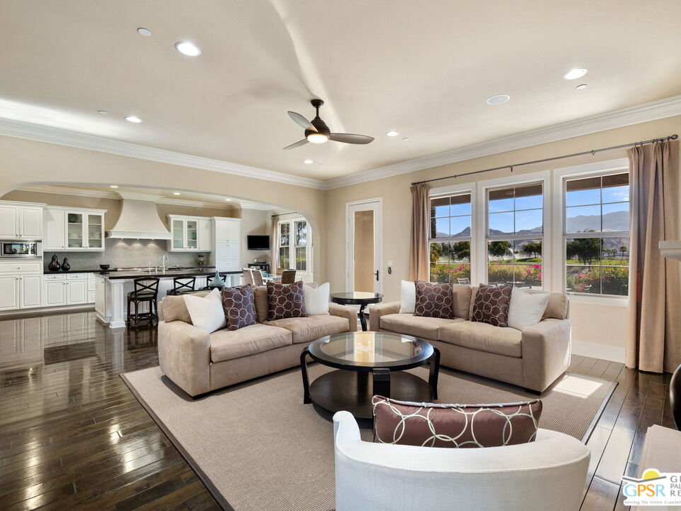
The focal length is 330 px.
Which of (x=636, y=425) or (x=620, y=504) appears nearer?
(x=620, y=504)

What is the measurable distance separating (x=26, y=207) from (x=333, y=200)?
254 inches

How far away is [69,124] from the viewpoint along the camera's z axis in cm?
417

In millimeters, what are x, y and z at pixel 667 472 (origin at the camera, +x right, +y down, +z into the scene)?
(1033, 684, 1025)

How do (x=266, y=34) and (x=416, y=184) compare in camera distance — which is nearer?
(x=266, y=34)

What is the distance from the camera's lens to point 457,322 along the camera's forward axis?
3.87 metres

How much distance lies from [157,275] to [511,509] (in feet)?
22.4

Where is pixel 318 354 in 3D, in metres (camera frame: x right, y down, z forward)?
(-0.18, 0.81, 2.72)

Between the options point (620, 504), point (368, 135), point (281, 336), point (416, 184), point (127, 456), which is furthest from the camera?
point (416, 184)

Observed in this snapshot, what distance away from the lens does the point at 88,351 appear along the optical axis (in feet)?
14.8

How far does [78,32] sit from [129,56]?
1.11ft

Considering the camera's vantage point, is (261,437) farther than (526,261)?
No

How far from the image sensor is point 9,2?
2154 mm

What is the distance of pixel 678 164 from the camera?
3.39m

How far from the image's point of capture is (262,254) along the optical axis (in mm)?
10683

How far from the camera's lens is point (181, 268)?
9.08m

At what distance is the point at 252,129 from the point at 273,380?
3.03 metres

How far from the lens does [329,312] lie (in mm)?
4462

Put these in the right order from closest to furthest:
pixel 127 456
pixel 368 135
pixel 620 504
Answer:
1. pixel 620 504
2. pixel 127 456
3. pixel 368 135

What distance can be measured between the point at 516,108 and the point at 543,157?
1.08 meters

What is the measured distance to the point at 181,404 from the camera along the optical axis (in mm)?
2918

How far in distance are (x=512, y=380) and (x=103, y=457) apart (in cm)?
333

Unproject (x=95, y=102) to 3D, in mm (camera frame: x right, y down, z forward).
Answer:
(-2559, -1600, 3547)
